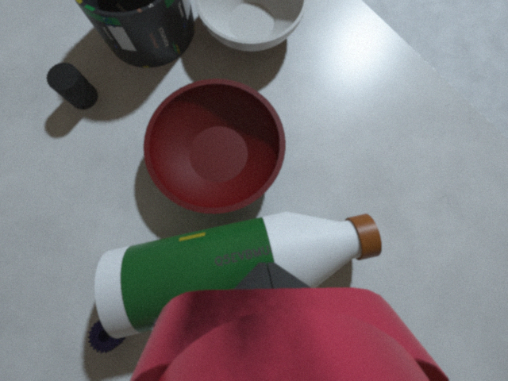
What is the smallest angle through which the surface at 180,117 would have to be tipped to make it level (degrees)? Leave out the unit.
44
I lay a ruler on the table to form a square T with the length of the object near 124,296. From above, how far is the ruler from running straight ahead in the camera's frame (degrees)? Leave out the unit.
12
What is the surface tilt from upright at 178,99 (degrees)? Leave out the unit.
26
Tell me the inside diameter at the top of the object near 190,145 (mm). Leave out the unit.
96
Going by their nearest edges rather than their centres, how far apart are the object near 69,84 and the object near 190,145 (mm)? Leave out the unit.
63
